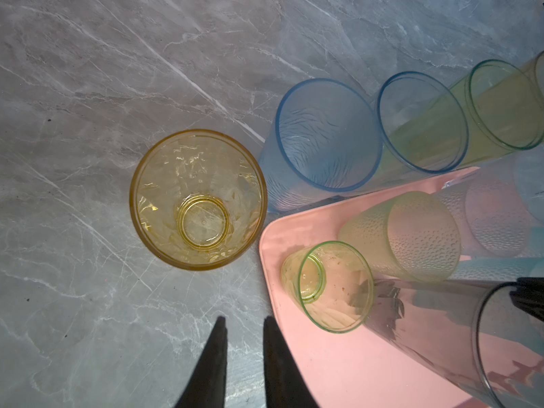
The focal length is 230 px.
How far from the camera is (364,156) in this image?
18.8cm

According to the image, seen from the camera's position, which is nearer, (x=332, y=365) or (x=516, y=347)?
(x=516, y=347)

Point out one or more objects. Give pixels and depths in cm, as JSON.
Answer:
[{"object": "yellow tumbler", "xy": [198, 199], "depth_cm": 26.7}, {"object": "table", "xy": [33, 177], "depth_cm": 22.4}]

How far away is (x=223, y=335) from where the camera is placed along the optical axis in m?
0.082

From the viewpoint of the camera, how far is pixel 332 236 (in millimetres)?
307

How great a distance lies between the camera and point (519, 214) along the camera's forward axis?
25.9cm

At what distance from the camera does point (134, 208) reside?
0.124 metres

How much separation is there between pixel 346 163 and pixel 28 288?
0.331 m

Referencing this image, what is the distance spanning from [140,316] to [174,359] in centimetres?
5.5

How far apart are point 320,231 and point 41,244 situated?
316 mm

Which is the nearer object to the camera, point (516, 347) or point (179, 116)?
point (516, 347)

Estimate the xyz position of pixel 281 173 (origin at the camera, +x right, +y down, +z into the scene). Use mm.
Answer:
(6, -21, 172)

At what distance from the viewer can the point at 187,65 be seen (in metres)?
0.297

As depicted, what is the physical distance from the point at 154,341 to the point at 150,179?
18.4 cm

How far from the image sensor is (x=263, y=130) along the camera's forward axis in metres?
0.311

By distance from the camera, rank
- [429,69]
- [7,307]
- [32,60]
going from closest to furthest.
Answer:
1. [7,307]
2. [32,60]
3. [429,69]

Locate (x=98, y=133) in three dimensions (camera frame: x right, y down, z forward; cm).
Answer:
(-20.7, -7.9, 25.1)

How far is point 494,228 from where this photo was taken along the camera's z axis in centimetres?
24.7
